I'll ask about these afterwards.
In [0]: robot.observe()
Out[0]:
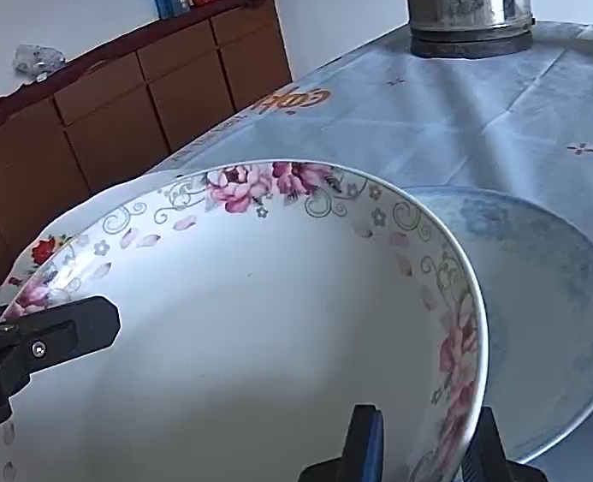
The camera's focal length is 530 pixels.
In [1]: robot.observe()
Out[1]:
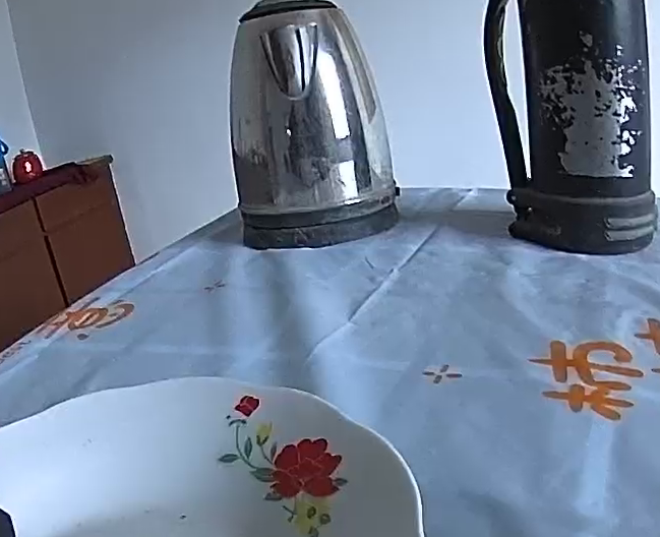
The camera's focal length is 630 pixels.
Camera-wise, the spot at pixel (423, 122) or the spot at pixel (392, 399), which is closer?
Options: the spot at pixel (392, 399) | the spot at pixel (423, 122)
the spot at pixel (392, 399)
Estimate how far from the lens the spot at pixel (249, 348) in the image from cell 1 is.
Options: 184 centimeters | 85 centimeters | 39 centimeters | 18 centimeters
39 centimeters
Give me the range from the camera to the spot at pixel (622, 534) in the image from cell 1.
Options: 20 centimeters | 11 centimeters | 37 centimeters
20 centimeters
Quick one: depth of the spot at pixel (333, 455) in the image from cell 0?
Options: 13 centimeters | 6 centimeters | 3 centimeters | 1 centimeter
13 centimeters
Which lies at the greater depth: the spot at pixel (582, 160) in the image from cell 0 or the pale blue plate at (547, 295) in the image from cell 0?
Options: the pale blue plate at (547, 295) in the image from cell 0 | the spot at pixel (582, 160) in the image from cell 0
the spot at pixel (582, 160) in the image from cell 0
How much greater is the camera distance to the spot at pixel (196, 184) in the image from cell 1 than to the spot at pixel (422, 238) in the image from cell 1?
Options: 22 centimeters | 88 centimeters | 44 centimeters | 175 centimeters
175 centimeters
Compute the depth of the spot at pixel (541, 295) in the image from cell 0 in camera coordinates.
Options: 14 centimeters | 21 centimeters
21 centimeters
